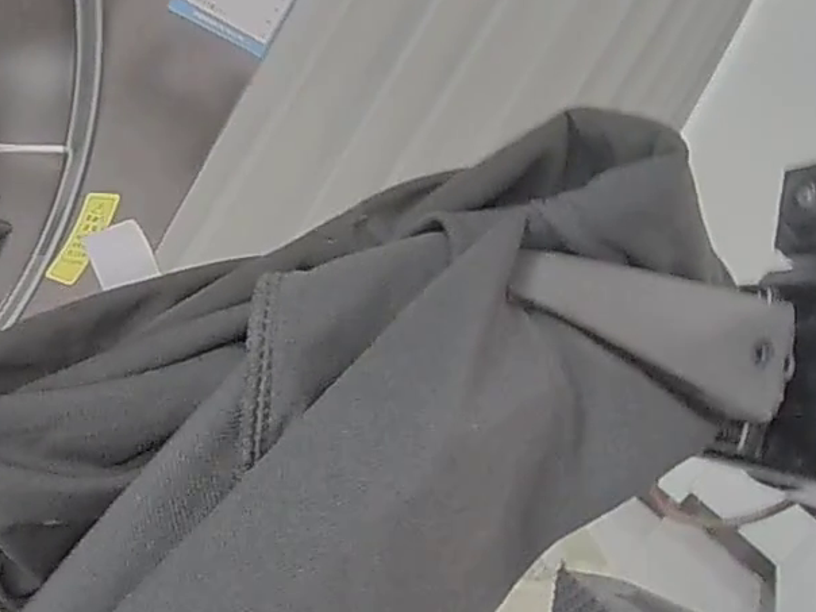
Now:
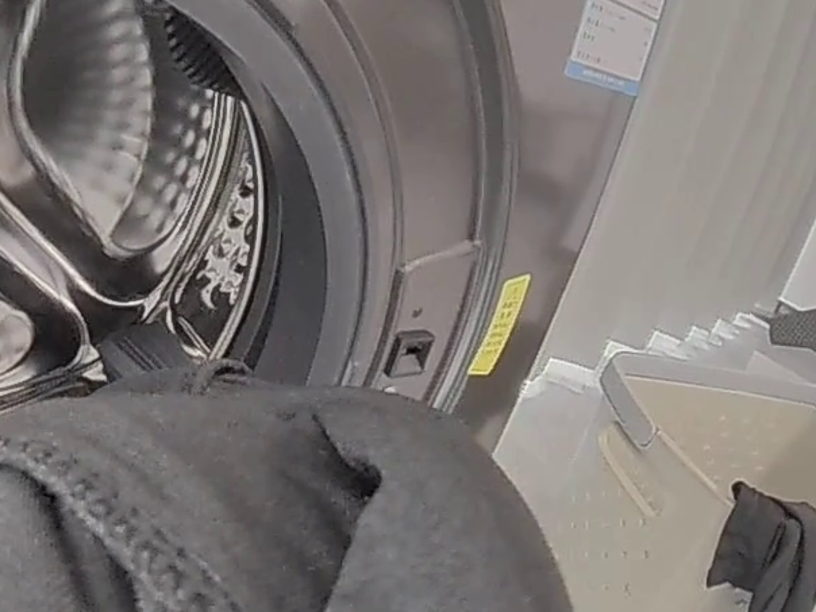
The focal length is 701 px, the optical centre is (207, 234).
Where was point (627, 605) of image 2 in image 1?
hidden
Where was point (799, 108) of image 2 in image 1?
hidden
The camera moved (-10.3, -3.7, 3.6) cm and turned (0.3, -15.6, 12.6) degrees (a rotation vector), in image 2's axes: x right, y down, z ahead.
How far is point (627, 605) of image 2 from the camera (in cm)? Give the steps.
In image 1: hidden, so can't triangulate
Estimated depth ~ 50.4 cm
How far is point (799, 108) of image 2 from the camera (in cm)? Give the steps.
In image 1: hidden, so can't triangulate
Estimated depth ~ 141.7 cm
